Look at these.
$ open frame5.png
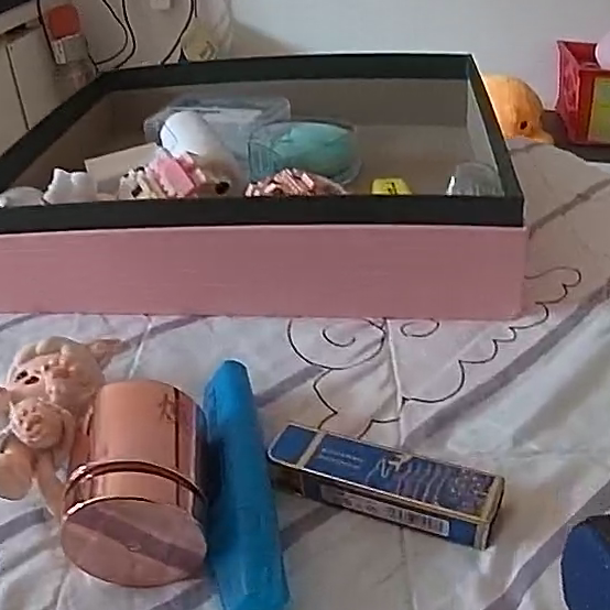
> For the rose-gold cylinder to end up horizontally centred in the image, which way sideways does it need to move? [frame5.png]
right
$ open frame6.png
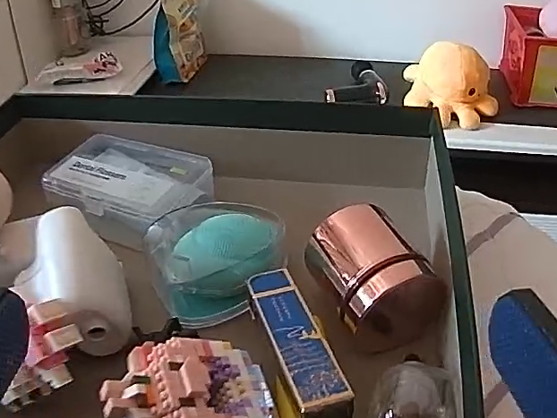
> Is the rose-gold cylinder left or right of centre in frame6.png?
right
